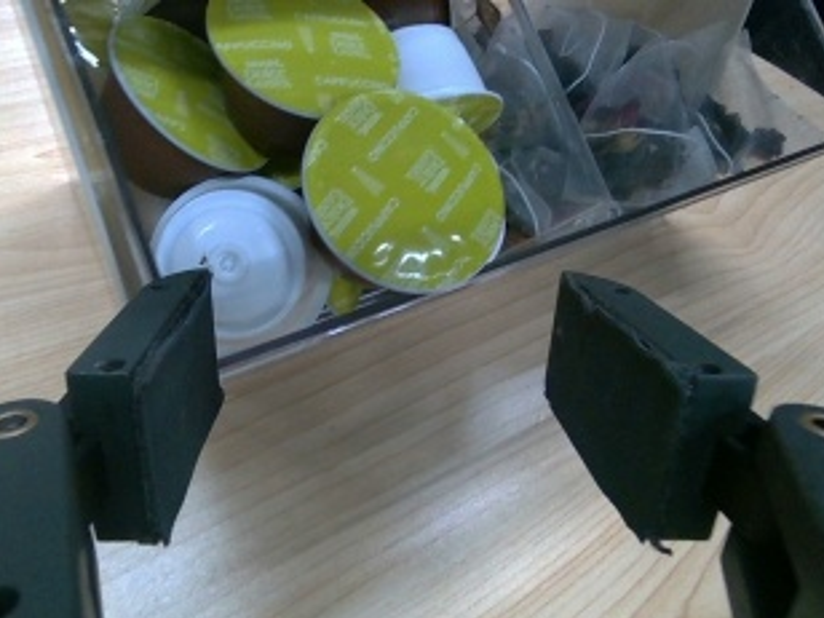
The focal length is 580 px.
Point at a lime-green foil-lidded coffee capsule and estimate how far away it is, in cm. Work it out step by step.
Pixel: (405, 196)
Endpoints: (334, 108), (473, 275)
Apparent span = √((473 - 334)² + (275 - 108)²) = 217 px
Real span ≈ 5.3 cm
Depth = focal length × real span / apparent span = 580 × 5.3 / 217 = 14.2 cm
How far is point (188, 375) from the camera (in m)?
0.084
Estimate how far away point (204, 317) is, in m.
0.090
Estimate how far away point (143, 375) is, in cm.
7.0
